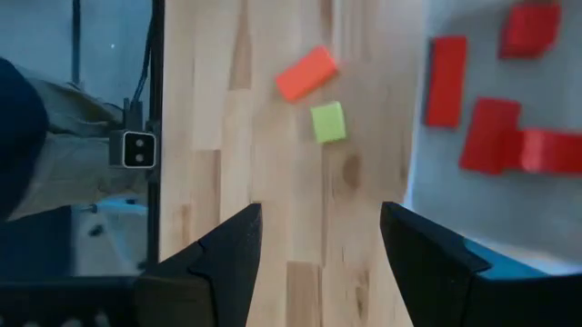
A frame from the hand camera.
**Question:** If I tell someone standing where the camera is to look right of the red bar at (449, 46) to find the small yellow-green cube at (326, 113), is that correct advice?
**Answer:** no

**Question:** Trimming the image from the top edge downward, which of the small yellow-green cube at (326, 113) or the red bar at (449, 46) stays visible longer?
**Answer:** the small yellow-green cube

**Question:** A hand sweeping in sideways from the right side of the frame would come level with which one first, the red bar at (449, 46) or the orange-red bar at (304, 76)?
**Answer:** the red bar

